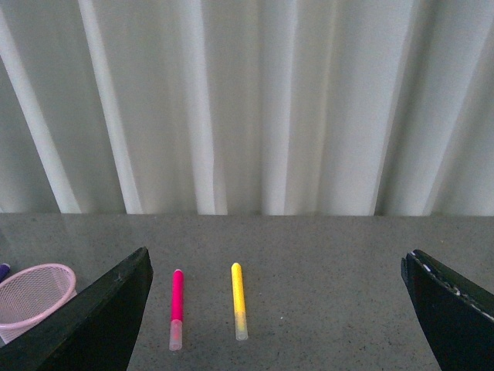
side shift to align with the pink pen at x=177, y=305 (cm; use signs: + is right)	-10.7
tool-frame planar fingertip move to the cup at x=35, y=297 (cm; positive means right and down)	-27.8, +24.3
TCP to the pink pen at x=177, y=305 along tool axis (cm)	21.4
the pink pen at x=177, y=305 vertical displacement from fingertip boresight, wrist camera (cm; positive means down)	+28.6
